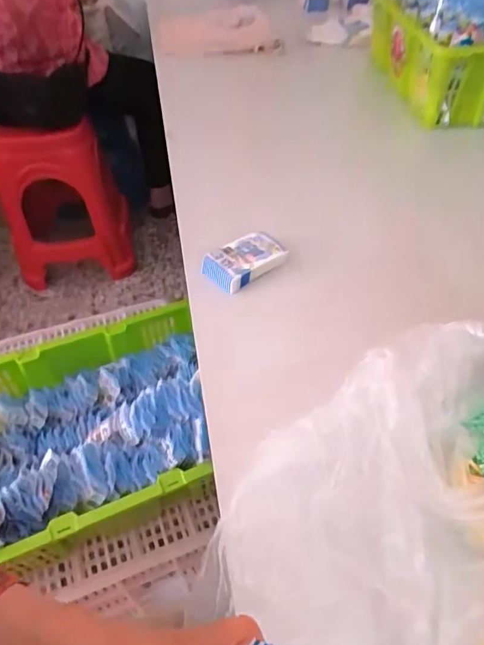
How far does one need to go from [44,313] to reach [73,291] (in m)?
0.12

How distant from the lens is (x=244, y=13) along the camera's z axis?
44.46 inches

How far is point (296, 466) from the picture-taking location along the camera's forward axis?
45.6cm

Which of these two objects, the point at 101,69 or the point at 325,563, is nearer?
the point at 325,563

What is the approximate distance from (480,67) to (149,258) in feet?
3.61

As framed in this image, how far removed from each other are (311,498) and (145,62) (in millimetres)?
1223

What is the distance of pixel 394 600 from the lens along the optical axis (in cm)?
36.0

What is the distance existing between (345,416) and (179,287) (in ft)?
3.84

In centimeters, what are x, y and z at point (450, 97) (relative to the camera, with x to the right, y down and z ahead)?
(41.5, -44.3, 95.0)

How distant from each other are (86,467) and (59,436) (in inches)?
5.72

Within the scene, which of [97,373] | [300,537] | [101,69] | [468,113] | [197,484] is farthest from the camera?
[101,69]

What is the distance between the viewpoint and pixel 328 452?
447 millimetres

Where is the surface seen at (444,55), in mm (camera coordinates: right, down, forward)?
(373, -487, 885)

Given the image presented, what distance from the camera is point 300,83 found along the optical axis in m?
1.18

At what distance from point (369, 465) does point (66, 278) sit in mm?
1328

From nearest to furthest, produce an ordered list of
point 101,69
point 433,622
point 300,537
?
point 433,622, point 300,537, point 101,69

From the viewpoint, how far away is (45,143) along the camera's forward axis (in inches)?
48.81

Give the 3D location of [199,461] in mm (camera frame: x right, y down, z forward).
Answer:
(-61, 206, 689)

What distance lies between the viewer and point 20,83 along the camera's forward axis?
1.22 metres

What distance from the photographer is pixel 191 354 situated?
90.3 centimetres

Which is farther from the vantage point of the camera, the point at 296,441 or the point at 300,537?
the point at 296,441

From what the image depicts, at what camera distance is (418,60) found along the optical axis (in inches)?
36.43

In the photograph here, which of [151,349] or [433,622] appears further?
[151,349]
